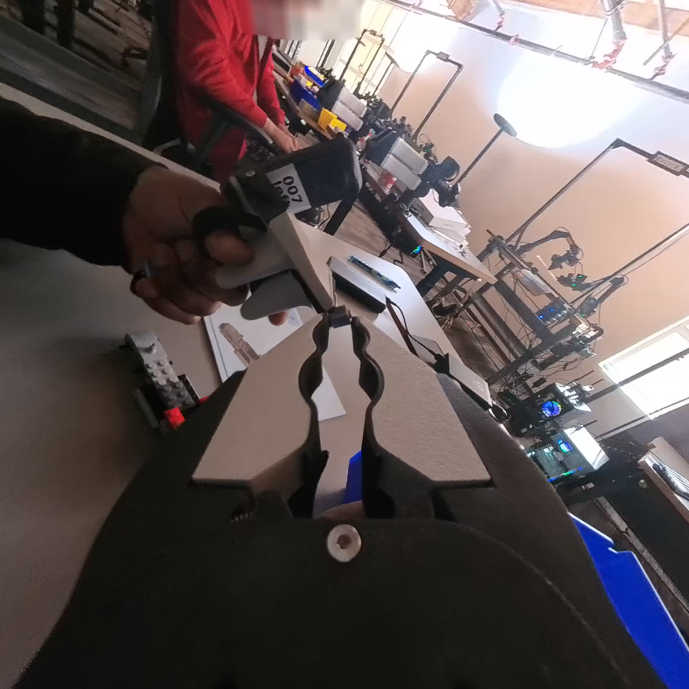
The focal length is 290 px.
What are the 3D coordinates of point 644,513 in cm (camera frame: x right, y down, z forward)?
(207.6, 116.8, 199.9)

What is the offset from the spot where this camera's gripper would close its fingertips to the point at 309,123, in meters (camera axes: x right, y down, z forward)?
(-0.248, -1.571, 1.925)

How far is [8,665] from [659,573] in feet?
13.26

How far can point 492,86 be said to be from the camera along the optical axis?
413.1 cm

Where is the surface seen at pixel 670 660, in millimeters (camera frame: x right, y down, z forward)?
(266, 257, 236)

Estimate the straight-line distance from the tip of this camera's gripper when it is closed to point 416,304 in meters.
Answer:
0.56

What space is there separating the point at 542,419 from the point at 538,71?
440.5 centimetres

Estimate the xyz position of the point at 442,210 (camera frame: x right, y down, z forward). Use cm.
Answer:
(53.6, -73.6, 158.4)

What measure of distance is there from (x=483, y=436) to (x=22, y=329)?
29.1 centimetres

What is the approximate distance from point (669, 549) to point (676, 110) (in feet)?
12.60

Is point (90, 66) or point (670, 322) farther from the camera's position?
point (670, 322)

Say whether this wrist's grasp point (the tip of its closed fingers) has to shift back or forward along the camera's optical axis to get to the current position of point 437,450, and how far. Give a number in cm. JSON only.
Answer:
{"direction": "back", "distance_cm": 8.1}

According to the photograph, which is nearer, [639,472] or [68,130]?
[68,130]

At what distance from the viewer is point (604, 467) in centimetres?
208.0

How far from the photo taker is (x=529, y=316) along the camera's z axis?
289.3cm

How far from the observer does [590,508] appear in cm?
248.0

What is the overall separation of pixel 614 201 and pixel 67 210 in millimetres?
4343

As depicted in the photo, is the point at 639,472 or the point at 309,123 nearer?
the point at 639,472

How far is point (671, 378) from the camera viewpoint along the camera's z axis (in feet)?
8.35

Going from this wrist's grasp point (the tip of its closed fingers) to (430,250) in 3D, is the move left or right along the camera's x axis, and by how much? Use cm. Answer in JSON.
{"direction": "right", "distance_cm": 37.1}

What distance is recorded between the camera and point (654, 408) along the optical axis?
2.55 metres

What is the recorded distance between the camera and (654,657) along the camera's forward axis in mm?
242

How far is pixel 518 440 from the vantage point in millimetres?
2488

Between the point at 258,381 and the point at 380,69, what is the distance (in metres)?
6.78

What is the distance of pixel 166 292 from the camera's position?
20.0 cm

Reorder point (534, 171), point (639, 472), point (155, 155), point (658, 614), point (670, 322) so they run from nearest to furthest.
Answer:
point (658, 614), point (155, 155), point (639, 472), point (670, 322), point (534, 171)

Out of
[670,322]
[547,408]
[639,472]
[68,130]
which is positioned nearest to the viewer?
[68,130]
